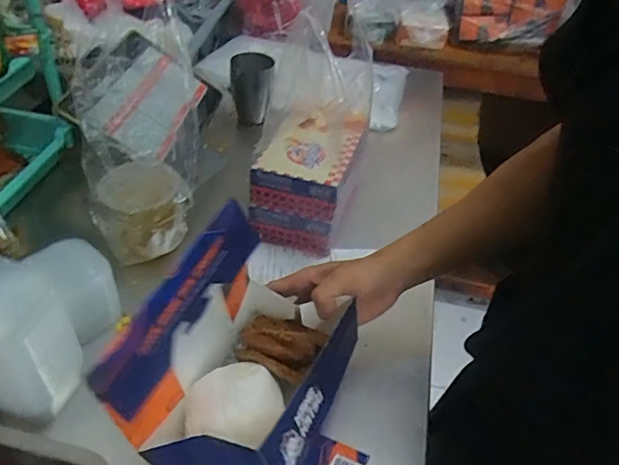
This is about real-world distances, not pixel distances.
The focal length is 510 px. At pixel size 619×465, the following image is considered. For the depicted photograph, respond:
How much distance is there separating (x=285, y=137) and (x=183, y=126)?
199 mm

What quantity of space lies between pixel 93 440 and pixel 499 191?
0.466 m

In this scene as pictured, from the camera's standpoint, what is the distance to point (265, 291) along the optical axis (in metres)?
0.482

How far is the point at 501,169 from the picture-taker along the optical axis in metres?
0.509

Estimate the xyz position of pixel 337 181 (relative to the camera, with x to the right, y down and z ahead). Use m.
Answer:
(0.033, -0.060, 0.604)

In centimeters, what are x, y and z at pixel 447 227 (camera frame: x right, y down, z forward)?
(13.3, -0.5, 49.5)

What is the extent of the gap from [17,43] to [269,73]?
367mm

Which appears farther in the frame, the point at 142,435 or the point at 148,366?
the point at 142,435

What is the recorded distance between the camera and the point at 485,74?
4.147ft

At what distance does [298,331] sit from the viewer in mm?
456

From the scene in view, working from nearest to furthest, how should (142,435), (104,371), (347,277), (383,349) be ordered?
(104,371)
(142,435)
(347,277)
(383,349)

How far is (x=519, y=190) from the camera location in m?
0.494

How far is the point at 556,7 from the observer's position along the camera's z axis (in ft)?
3.972

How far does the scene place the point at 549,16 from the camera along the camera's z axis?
48.16 inches

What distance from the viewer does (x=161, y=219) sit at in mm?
581

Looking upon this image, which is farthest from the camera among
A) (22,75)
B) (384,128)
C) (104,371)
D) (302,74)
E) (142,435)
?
(302,74)

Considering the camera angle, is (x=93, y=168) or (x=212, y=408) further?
(x=93, y=168)

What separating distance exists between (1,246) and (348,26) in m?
0.950

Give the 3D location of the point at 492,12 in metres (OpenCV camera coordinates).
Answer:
(0.444, -0.535, 1.248)

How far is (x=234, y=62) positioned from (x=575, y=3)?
0.870 metres

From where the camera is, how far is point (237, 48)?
1079 mm

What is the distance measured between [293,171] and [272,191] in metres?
0.037

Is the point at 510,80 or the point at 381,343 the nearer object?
the point at 381,343
